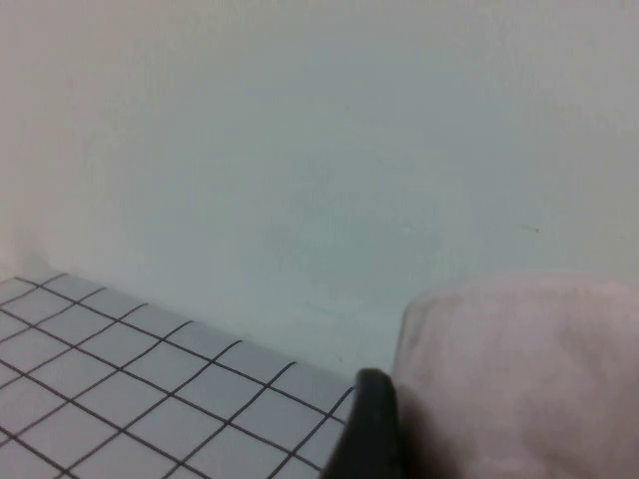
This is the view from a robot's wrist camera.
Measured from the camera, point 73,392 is 376mm away.
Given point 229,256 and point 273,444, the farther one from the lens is point 229,256.
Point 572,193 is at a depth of 265mm.
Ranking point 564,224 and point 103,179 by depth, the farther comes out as point 103,179.
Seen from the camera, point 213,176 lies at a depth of 378mm.
